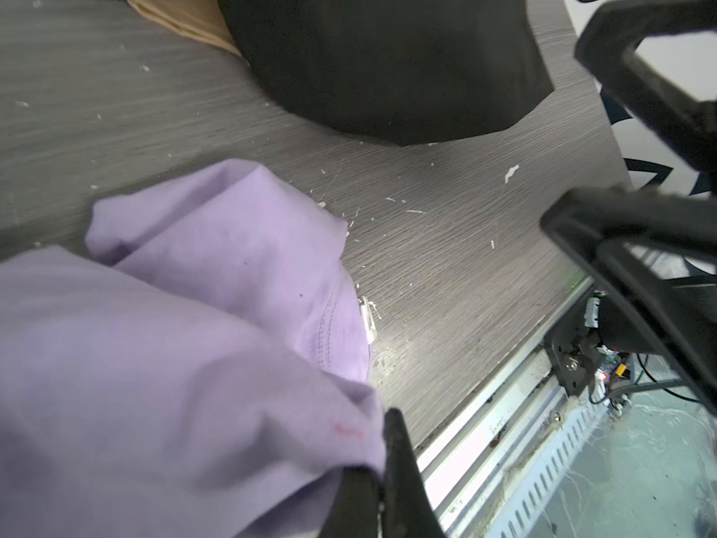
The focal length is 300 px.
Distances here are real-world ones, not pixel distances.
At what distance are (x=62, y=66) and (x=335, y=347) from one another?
21.3cm

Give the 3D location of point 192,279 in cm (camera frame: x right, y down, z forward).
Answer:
(-7.4, 0.4, 14.0)

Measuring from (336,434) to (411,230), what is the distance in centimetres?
20.7

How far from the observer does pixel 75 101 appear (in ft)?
0.576

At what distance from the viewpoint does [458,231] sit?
0.285m

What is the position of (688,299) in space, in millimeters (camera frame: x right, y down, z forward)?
(86, 8, 73)

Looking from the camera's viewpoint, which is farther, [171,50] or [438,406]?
[438,406]

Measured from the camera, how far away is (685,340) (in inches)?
2.90

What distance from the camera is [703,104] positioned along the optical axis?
0.098 metres

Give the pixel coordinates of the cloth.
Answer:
(145, 363)

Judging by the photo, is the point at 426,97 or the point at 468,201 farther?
the point at 468,201

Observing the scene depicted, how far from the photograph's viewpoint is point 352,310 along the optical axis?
18.9cm

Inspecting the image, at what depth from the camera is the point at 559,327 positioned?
0.321 metres

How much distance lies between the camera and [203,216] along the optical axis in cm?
14.0

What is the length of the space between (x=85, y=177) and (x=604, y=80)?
24.9cm

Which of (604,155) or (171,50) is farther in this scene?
(604,155)

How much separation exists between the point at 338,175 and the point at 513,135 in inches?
9.32

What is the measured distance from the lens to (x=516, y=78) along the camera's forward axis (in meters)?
0.222
